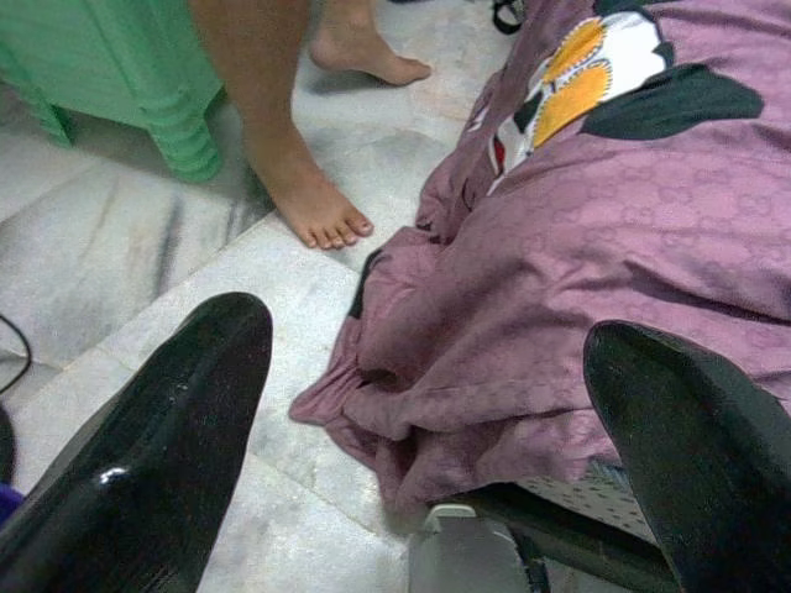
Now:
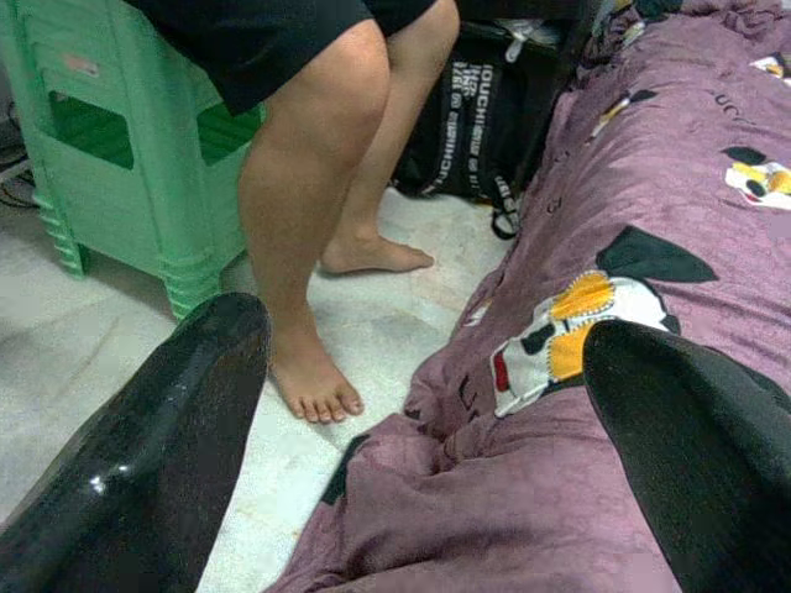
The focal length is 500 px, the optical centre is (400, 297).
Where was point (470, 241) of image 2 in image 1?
[470, 42]
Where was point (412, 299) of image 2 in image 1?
[412, 115]
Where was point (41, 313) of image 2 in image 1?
[43, 184]
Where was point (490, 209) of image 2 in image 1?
[489, 1]
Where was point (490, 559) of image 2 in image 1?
[481, 310]
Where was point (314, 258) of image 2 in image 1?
[290, 67]
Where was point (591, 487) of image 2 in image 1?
[572, 223]
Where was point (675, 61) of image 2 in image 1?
out of view
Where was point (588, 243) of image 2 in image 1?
out of view
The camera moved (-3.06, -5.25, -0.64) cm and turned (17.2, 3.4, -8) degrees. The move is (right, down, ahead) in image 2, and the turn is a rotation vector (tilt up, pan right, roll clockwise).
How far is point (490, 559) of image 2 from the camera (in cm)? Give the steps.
Same point in image 1: (481, 310)
Lens distortion: small
Corrected for the turn = (481, 310) rotated by (-17.2, -3.4, 8) degrees = (441, 475)
Shift in y = 475 - 559 = -84 px
Pixels from centre = 475 - 297 = 178 px
Depth = (focal length · move down - pixels from centre · move ahead) / shift = (500 · (-5.25) - 178 · (-0.64)) / (-84) = (-2625 - (-113.92)) / (-84) = -2511.08 / (-84) = 29.9 cm
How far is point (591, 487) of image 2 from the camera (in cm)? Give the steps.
Same point in image 1: (572, 223)
Lens distortion: small
Corrected for the turn = (572, 223) rotated by (-17.2, -3.4, 8) degrees = (539, 396)
Shift in y = 396 - 487 = -91 px
Pixels from centre = 396 - 297 = 99 px
Depth = (focal length · move down - pixels from centre · move ahead) / shift = (500 · (-5.25) - 99 · (-0.64)) / (-91) = (-2625 - (-63.36)) / (-91) = -2561.64 / (-91) = 28.1 cm
